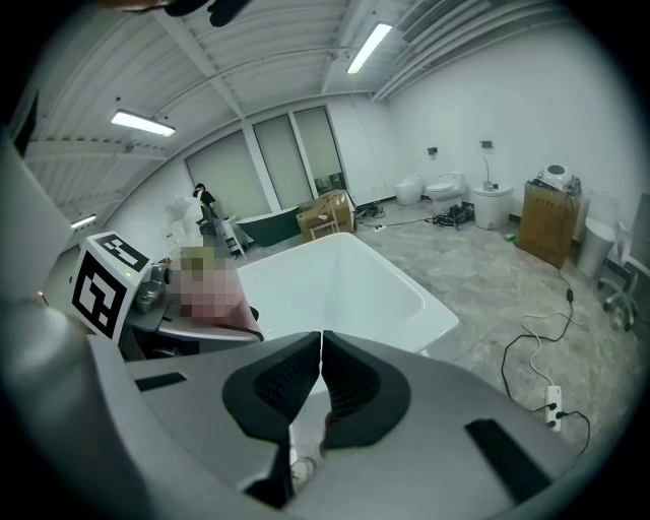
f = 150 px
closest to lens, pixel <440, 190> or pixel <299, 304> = pixel <299, 304>
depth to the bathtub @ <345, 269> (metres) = 0.82
